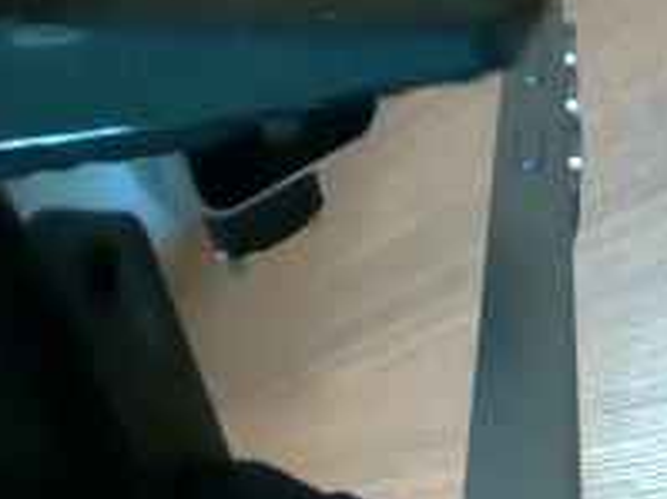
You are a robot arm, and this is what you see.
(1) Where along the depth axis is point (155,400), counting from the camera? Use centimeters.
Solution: 17.0
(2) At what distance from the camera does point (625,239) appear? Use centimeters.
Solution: 43.1
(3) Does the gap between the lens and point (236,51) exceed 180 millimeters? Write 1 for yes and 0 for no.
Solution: 0
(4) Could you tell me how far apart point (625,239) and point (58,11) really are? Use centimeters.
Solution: 37.4
